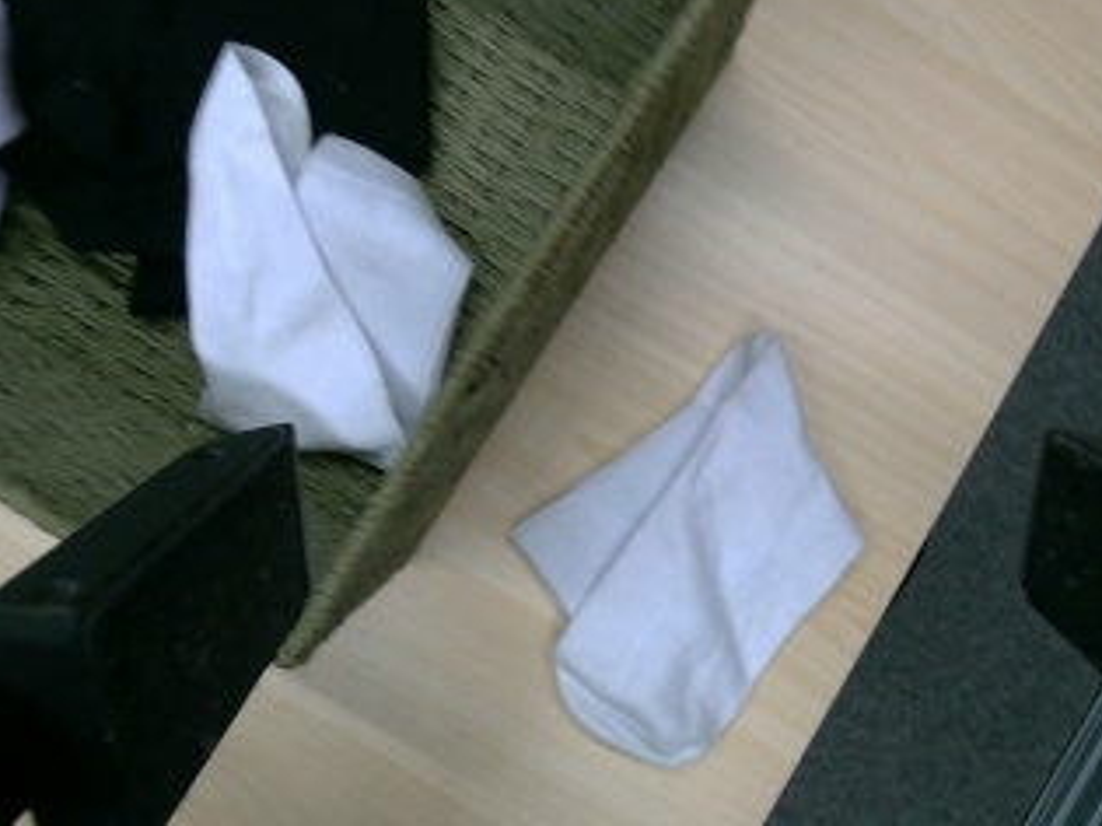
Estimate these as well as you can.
Along the image's horizontal, which way should someone push the green-brown weave to move it toward the white sock located at (697, 544), left or right?
Answer: right
If this photo were printed on clear film and viewed from the back, would the white sock located at (697, 544) be on the right or left of the green-brown weave?
Answer: left
In a coordinate system for this image where y increases upward, would the green-brown weave get a lower y value than the white sock located at (697, 544)?
Answer: no
If the robot collected items in top-down order as shown in the photo, which of the green-brown weave or the white sock located at (697, 544) would be collected earlier?
Answer: the green-brown weave
